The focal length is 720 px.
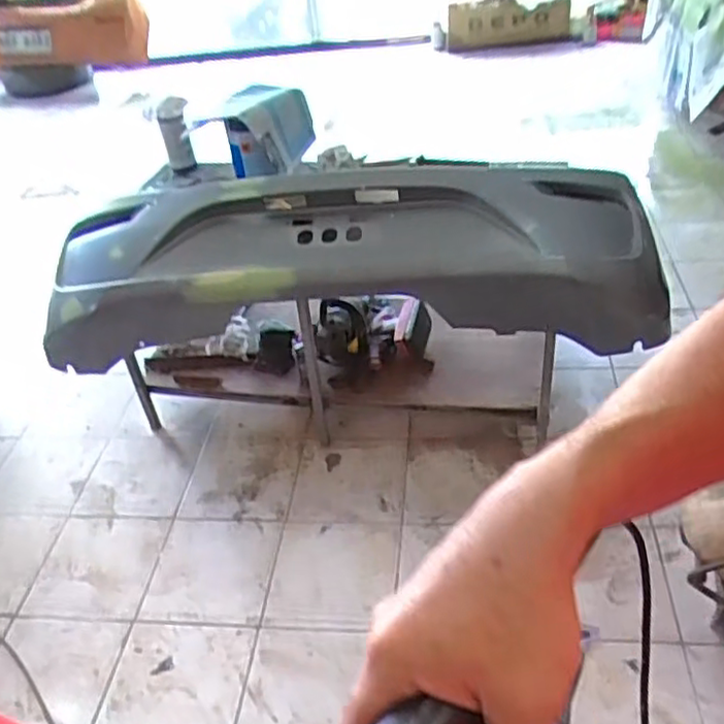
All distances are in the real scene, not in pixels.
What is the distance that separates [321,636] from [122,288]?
35.54 inches

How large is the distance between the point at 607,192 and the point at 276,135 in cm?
89.5

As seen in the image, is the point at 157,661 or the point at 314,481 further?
the point at 314,481

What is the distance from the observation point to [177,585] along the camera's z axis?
1.710m

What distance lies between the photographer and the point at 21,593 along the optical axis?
1784mm

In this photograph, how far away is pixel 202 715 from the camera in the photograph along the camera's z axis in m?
1.458

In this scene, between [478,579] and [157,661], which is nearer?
[478,579]

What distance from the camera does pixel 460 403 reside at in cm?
190.9

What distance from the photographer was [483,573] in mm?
295

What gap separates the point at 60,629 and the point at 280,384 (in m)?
0.817

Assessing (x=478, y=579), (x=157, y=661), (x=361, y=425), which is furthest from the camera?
(x=361, y=425)

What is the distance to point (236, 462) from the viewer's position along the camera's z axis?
202.6cm

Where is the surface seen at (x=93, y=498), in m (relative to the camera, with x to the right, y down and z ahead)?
(-0.727, 0.370, 1.945)

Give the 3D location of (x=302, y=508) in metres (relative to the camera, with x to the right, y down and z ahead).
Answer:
(-0.154, 0.382, 1.868)

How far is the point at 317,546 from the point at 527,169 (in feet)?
3.522

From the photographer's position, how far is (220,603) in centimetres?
166.8

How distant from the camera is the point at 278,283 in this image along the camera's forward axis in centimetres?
161.5

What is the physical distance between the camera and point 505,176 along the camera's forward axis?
1743 millimetres

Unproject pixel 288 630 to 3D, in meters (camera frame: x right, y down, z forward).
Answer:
(-0.162, 0.590, 1.580)

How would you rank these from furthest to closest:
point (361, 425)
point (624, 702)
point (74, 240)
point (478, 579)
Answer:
point (361, 425)
point (74, 240)
point (624, 702)
point (478, 579)

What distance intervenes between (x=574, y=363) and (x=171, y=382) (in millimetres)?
1178

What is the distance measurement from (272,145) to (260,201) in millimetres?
342

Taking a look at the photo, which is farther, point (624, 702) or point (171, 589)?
point (171, 589)
